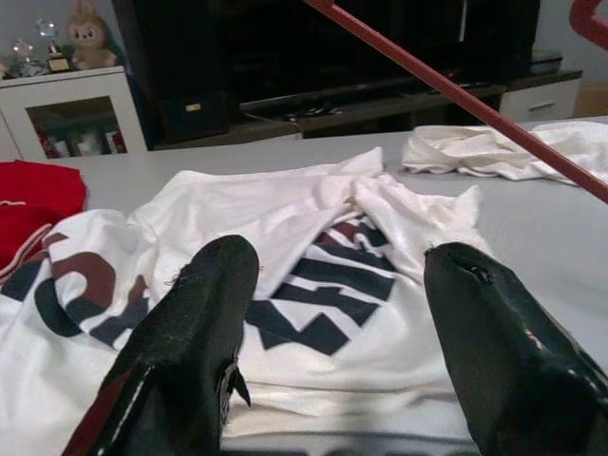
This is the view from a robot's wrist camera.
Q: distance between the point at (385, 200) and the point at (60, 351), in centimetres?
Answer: 31.3
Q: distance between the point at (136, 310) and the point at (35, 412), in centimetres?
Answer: 9.1
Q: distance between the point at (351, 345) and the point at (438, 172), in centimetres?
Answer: 37.7
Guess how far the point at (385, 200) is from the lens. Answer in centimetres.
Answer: 41.3
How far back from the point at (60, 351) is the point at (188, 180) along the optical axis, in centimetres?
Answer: 34.2
